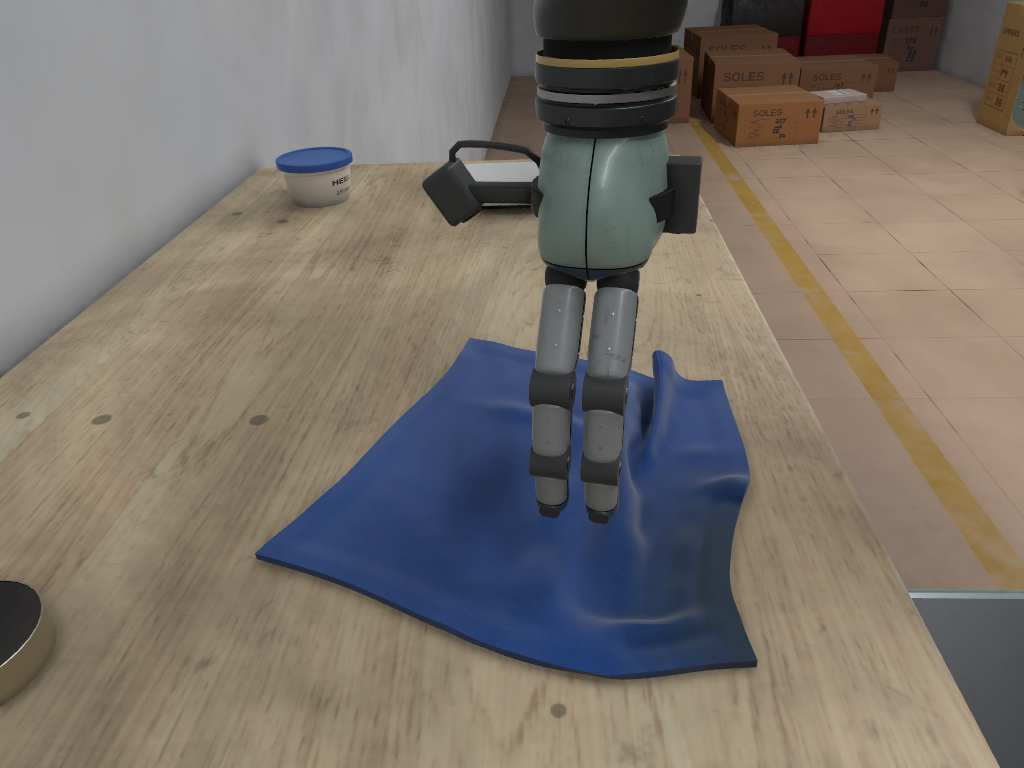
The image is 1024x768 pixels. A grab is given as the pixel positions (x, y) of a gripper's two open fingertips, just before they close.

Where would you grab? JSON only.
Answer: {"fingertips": [[632, 403], [686, 415]]}

